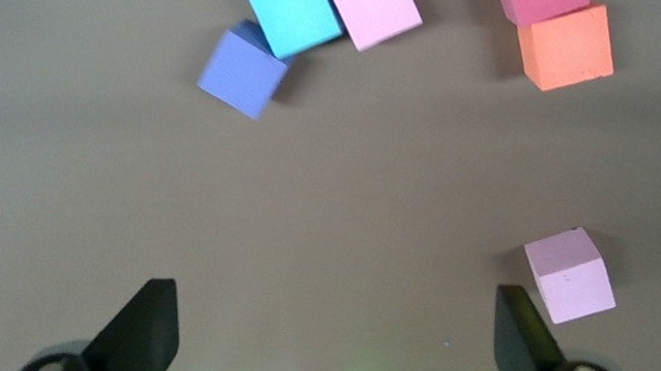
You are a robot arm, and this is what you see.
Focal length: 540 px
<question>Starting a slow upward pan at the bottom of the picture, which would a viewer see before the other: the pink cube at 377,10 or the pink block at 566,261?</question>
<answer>The pink block</answer>
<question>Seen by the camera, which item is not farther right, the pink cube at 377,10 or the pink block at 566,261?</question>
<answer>The pink cube</answer>
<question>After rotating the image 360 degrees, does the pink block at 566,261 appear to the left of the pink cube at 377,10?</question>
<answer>No</answer>
